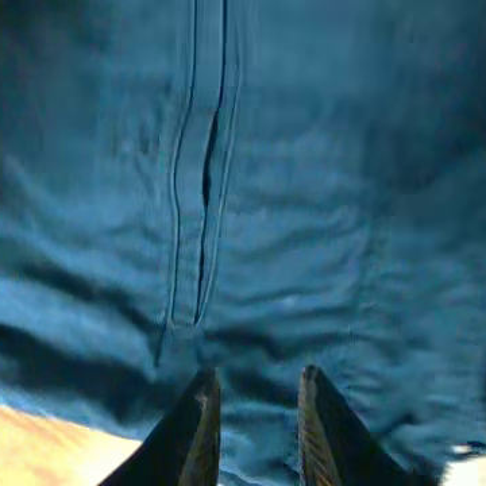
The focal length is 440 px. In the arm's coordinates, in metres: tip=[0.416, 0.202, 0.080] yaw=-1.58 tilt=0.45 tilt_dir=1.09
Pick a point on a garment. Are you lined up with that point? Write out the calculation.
Garment: pixel (259, 184)
Where the gripper would land: (346, 283)
Offset right in the picture ≈ -0.037 m
Offset up in the picture ≈ 0.037 m
Picture right, in the arm's axes = (cos(yaw), sin(yaw)) = (cos(-1.58), sin(-1.58)) = (-0.009, -1.000)
Picture up, in the arm's axes = (-sin(yaw), cos(yaw)) = (1.000, -0.009)
Move = offset right * picture right + offset up * picture up = -0.037 * (-0.009, -1.000) + 0.037 * (1.000, -0.009) = (0.037, 0.037) m
Goal = tip + move = (0.416, 0.202) + (0.037, 0.037) = (0.453, 0.239) m
Distance to move = sqrt(0.037^2 + 0.037^2) = 0.052 m
Lined up (within 0.02 m)? 0.052 >= 0.02, so no
